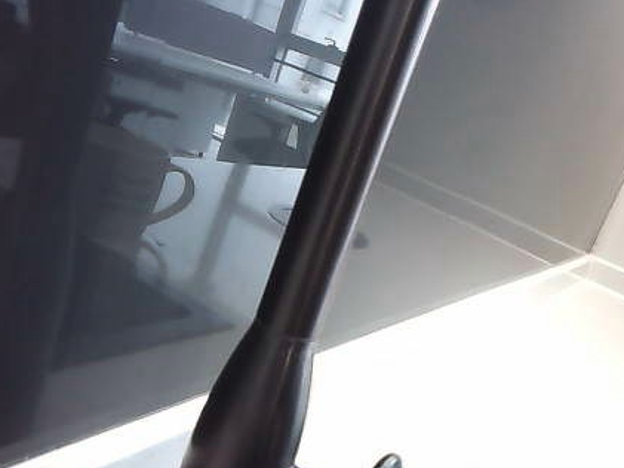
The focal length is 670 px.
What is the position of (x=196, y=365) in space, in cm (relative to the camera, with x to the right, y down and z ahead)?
(-6.1, 7.0, 36.4)

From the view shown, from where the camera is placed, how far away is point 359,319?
53.6 cm

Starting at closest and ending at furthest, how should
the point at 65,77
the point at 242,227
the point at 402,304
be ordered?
the point at 65,77 → the point at 242,227 → the point at 402,304

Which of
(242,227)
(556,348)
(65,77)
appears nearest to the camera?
(65,77)

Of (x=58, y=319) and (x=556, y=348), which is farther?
(x=556, y=348)

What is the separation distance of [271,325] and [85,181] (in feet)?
0.286

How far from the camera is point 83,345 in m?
0.292

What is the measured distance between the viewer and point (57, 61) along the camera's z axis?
0.231 metres

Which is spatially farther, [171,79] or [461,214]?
[461,214]

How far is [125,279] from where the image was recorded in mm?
296

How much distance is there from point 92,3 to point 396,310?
1.343 ft

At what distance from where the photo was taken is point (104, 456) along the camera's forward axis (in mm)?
302

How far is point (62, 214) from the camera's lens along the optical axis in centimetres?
25.7

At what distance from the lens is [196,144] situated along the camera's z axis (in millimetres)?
297

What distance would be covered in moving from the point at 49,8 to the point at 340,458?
0.332m

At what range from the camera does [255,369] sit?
9.55 inches

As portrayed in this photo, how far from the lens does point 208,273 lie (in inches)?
13.34

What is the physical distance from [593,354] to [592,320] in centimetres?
18.6

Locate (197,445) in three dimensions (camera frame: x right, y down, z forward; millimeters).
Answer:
(-42, 79, 253)

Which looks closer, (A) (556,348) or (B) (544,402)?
(B) (544,402)

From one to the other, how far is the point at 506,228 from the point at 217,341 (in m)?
0.475

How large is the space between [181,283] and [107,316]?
41 mm

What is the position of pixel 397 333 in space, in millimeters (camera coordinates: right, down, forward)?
(75, 88, 580)
